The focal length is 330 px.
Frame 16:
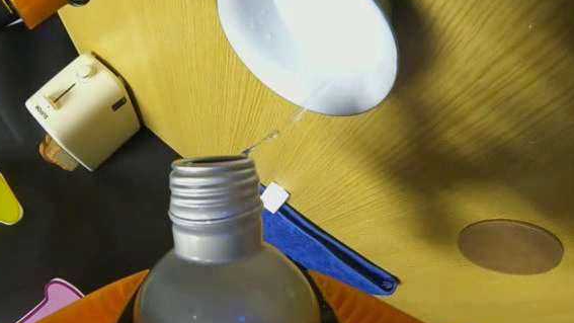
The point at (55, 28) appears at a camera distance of 462 millimetres.
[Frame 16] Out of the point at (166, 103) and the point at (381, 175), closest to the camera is the point at (381, 175).
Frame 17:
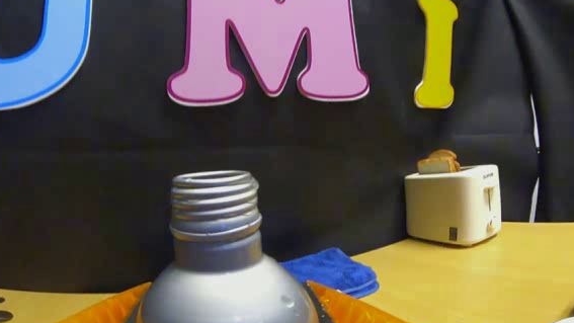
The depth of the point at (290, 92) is 410 millimetres.
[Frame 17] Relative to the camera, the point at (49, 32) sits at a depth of 265 millimetres.
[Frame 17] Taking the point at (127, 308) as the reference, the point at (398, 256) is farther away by 375 millimetres.
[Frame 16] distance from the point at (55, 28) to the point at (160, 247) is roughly 517 millimetres
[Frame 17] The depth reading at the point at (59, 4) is 263 millimetres.
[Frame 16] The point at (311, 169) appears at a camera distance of 300 millimetres.
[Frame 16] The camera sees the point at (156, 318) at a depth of 85 millimetres.
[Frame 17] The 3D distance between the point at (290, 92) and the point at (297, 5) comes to 139 millimetres.
